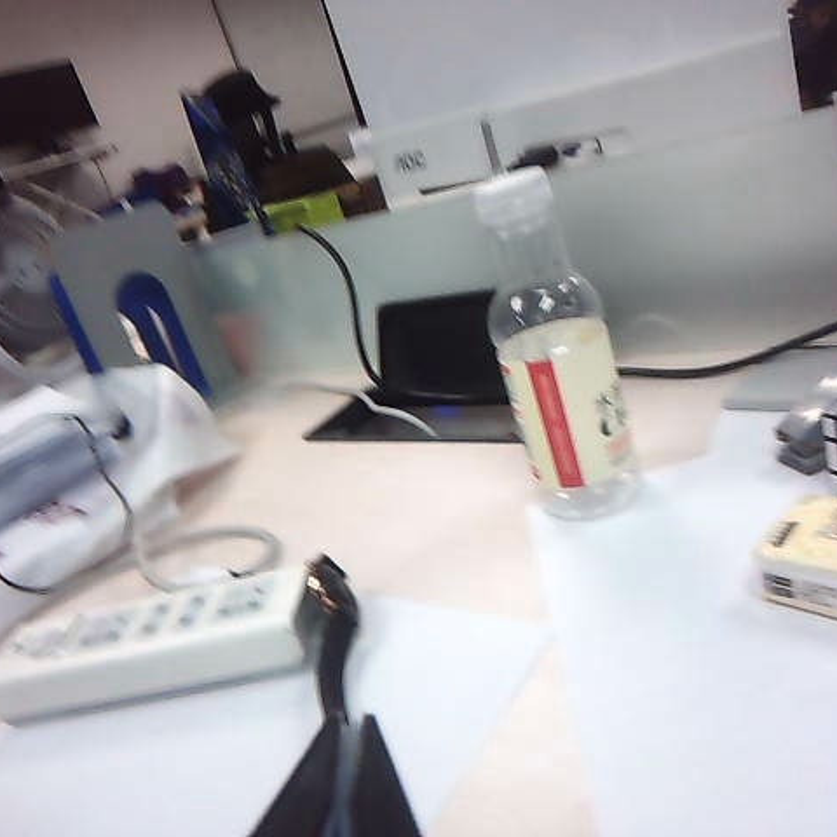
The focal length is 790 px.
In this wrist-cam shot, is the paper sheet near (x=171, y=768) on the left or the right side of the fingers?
left
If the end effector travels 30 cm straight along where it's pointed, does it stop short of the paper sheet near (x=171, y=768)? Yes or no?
no
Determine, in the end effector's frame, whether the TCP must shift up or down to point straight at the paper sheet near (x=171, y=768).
down
